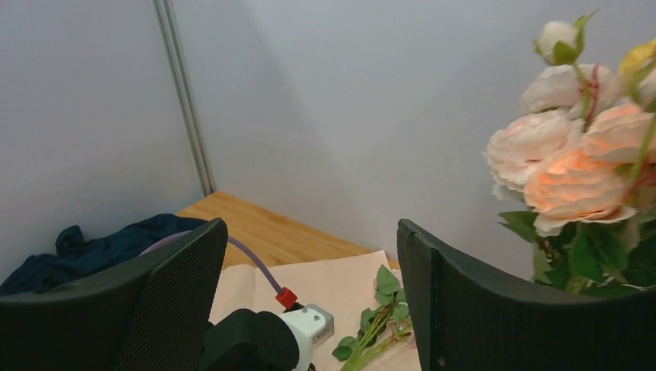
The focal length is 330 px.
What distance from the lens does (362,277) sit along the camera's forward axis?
2.159 ft

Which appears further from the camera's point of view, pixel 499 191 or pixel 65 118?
pixel 65 118

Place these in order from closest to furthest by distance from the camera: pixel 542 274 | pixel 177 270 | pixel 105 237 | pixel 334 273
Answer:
1. pixel 177 270
2. pixel 542 274
3. pixel 334 273
4. pixel 105 237

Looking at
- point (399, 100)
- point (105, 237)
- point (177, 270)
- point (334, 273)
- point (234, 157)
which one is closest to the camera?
point (177, 270)

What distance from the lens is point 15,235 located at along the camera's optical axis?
2.136ft

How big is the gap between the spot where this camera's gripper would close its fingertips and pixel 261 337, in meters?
0.173

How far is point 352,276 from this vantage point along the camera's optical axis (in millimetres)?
662

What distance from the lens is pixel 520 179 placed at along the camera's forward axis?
241mm

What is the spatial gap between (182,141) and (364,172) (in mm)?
536

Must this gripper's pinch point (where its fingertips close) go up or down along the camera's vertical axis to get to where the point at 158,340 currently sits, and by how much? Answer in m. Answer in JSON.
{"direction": "down", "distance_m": 0.022}

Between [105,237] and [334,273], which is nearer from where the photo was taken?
[334,273]

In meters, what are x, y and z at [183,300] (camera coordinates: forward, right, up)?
(0.103, -0.044, -0.036)

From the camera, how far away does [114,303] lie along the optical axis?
0.069 m

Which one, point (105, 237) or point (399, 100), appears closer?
point (399, 100)

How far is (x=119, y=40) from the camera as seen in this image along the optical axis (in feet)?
2.361

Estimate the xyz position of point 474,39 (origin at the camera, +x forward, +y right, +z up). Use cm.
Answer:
(44.7, 20.2, 19.6)

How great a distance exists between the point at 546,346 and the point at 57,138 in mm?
854

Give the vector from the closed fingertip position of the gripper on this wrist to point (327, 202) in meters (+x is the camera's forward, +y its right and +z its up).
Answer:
(0.597, 0.011, -0.024)

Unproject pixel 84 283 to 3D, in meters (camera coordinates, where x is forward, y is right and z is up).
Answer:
(0.077, -0.056, -0.023)

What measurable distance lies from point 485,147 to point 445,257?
0.459 m

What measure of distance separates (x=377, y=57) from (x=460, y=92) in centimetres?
14.4

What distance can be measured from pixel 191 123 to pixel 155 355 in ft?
2.926

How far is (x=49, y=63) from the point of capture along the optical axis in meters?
0.632

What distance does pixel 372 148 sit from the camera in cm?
61.7

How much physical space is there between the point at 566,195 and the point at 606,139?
1.43 inches

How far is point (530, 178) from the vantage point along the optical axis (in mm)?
227

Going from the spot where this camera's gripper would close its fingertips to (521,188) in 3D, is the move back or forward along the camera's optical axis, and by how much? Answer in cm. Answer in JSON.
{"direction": "forward", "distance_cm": 8.9}
